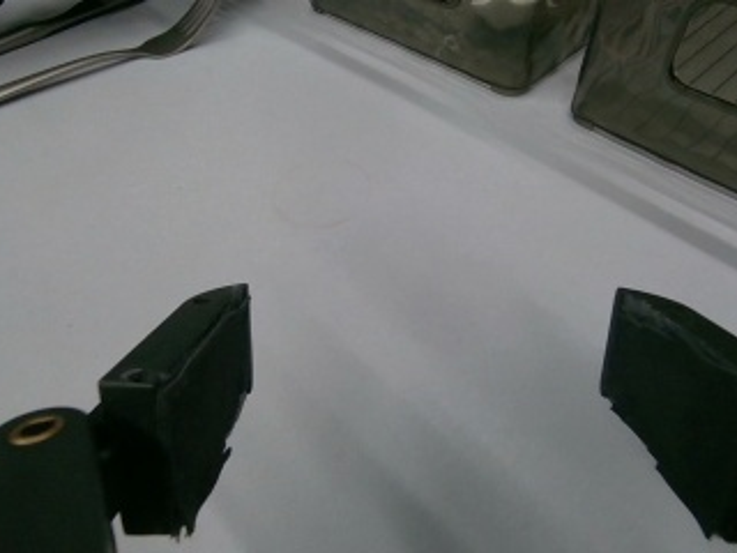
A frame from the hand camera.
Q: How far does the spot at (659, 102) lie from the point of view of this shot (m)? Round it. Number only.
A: 0.18
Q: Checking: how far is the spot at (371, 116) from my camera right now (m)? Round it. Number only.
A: 0.23
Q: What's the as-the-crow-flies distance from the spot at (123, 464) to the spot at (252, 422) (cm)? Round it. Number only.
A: 8
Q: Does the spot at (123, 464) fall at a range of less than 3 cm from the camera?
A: no
